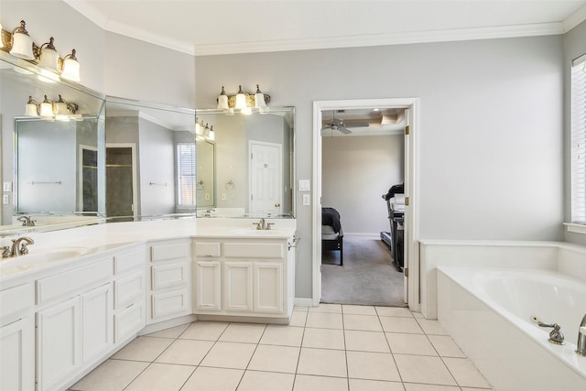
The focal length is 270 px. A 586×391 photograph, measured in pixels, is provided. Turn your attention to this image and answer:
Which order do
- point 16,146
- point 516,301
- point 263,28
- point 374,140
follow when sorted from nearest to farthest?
point 16,146
point 516,301
point 263,28
point 374,140

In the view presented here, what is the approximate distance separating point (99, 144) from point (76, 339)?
5.44 feet

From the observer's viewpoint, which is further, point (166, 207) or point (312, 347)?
point (166, 207)

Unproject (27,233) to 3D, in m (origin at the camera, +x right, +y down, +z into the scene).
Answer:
(-1.83, 0.26, 1.84)

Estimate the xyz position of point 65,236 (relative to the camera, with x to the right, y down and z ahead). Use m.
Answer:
(-1.78, 0.32, 2.08)

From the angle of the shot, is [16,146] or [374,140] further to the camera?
[374,140]

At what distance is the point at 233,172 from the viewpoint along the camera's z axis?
2908mm

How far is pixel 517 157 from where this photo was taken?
8.45 feet

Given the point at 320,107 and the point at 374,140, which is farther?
the point at 374,140

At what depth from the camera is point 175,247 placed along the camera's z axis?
2.34 meters

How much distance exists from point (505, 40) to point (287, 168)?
8.00ft

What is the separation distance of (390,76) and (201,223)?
98.8 inches

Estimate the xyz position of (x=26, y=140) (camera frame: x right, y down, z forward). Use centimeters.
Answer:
(-185, -38, 184)

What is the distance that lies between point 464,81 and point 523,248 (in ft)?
5.48

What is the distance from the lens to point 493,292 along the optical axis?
2.15m

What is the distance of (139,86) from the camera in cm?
268

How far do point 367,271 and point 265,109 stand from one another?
2.76 m

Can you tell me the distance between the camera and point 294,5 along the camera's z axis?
2.23 meters

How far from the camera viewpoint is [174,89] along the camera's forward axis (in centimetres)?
284

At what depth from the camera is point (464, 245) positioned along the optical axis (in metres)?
2.50

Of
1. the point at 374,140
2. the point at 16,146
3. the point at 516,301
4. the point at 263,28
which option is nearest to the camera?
the point at 16,146

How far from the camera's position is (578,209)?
246cm

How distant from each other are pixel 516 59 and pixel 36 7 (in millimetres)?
4074
